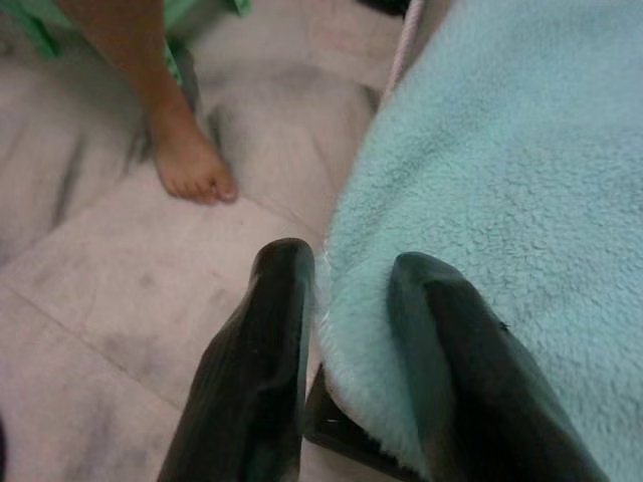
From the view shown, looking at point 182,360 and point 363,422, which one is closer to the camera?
point 363,422

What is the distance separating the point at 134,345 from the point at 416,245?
0.565 m

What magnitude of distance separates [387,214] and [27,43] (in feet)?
3.653

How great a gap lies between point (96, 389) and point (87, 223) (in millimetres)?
263

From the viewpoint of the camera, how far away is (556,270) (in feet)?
0.308

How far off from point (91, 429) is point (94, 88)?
2.157 feet

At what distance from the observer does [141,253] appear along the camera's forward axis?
619 mm

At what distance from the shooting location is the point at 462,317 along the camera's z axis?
0.068 meters

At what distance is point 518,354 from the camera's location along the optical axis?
64 millimetres

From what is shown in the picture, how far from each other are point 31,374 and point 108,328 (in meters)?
0.113

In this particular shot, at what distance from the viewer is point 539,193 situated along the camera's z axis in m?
0.104

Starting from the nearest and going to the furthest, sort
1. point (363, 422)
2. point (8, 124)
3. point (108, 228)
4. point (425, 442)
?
point (425, 442)
point (363, 422)
point (108, 228)
point (8, 124)

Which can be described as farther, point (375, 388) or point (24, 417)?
point (24, 417)

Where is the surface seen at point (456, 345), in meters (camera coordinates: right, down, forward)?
(0.020, 0.016, 0.064)

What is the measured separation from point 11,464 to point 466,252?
25.58 inches

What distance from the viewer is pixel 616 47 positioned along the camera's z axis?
0.422 feet

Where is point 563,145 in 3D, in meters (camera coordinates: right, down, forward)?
(0.065, -0.026, 0.112)

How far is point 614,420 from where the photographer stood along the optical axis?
0.263 feet

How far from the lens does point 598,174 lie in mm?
106

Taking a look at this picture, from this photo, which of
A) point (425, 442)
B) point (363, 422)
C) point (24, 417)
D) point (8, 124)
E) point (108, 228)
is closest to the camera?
point (425, 442)

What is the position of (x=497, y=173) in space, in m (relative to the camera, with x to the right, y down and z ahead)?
(0.046, -0.018, 0.109)

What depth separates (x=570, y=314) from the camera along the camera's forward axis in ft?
0.291

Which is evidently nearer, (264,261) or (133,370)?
(264,261)
